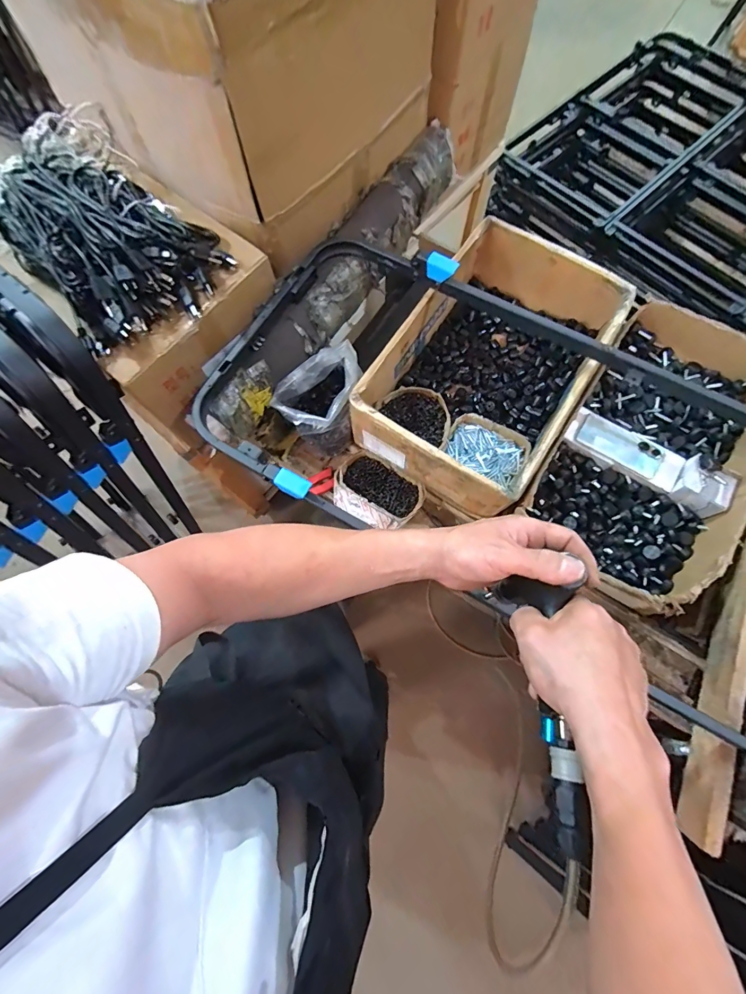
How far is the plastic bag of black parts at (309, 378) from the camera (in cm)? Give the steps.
Endpoints: (285, 419), (355, 351)
Real size ≈ 20.3 cm
Size in the image = √((355 - 285)² + (419 - 351)²) = 98 px
Focal length ≈ 400 px
Distance from the camera = focal length × real size / size in the image = 400 × 20.3 / 98 = 82.9 cm
